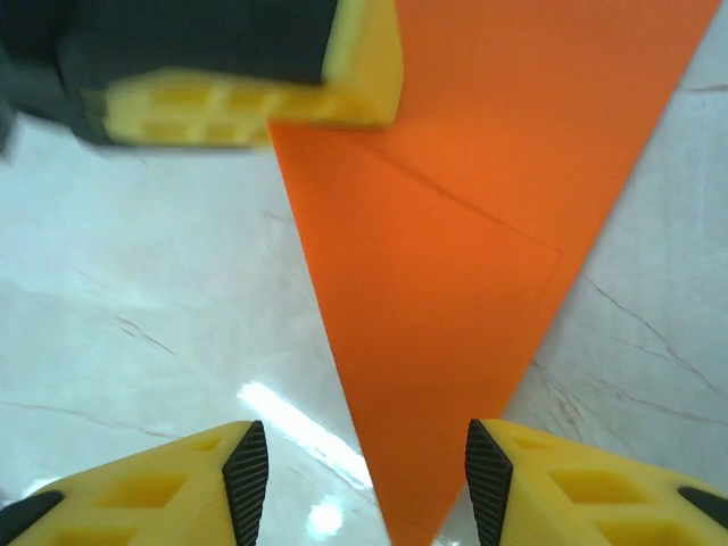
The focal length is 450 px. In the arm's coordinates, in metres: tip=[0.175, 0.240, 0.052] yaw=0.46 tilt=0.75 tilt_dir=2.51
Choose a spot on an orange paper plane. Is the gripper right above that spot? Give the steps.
Orange paper plane: pixel (451, 222)
Spot straight below the gripper: (401, 428)
Gap right in the image ≈ 0.015 m
Gap up in the image ≈ 0.051 m
Image right, in the arm's axes = (cos(yaw), sin(yaw)) = (cos(0.46), sin(0.46)) = (0.896, 0.444)
Image up, in the arm's axes = (-sin(yaw), cos(yaw)) = (-0.444, 0.896)
Move = gap right × image right + gap up × image up = 0.015 × (0.896, 0.444) + 0.051 × (-0.444, 0.896) = (-0.009, 0.052) m
Target = tip + move = (0.175, 0.240) + (-0.009, 0.052) = (0.166, 0.292) m
Distance to move = √((-0.009)² + 0.052²) = 0.053 m
Lined up (within 0.02 m)? 0.053 ≥ 0.02, so no
